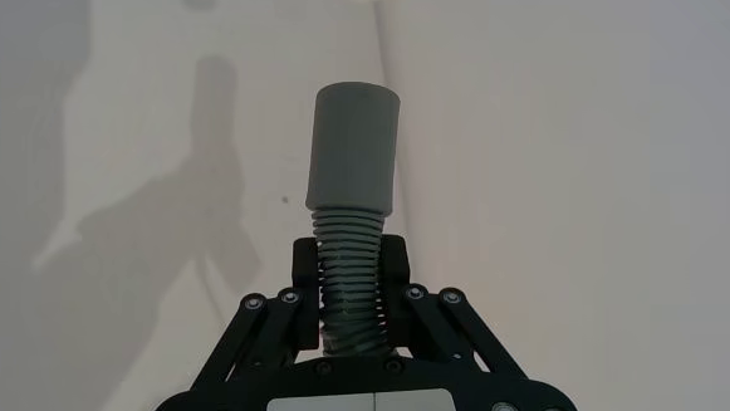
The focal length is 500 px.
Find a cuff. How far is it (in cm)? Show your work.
Location: (353, 145)
Edges: (348, 207), (359, 82)
Apparent span = sqrt((359 - 348)**2 + (207 - 82)**2) = 125 px
True span ~ 4.3 cm
Depth = focal length * true span / apparent span = 500 * 4.3 / 125 = 17.2 cm
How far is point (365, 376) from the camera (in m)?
0.118
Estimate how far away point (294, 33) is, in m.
0.328
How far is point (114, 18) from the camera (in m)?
0.249
